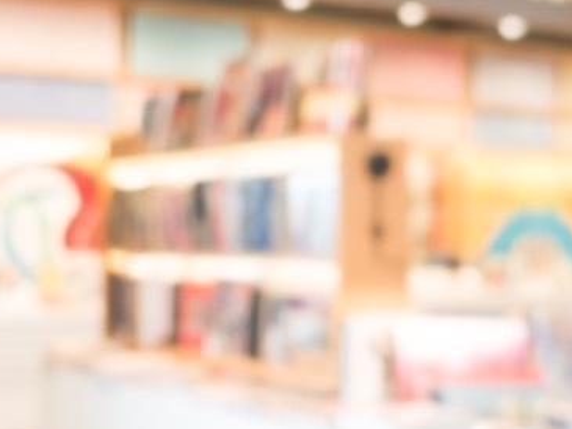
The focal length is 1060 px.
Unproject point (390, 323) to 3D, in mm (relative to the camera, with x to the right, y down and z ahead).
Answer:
(310, 324, 3185)

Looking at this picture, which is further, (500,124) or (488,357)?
(500,124)

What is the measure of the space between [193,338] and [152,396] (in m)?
0.50

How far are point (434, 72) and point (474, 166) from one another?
838mm

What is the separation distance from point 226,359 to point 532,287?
118 centimetres

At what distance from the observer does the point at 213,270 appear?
160 inches

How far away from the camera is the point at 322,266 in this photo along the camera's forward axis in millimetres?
3435

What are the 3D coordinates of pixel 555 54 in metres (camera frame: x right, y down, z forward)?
(2.35, -1.40, 9.42)

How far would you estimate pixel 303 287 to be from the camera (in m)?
3.55

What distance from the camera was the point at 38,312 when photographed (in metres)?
6.73

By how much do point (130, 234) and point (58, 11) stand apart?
2.97 m

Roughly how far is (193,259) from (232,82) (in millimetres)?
719

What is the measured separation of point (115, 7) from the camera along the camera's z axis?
7.17m

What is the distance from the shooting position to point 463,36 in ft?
28.4

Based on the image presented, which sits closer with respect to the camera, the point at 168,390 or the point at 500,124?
the point at 168,390

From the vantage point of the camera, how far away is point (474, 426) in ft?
9.09

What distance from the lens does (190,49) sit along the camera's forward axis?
745 centimetres

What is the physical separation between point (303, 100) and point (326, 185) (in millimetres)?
420

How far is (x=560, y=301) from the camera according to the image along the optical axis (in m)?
3.45

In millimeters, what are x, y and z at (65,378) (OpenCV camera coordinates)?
(-886, 656, 4210)
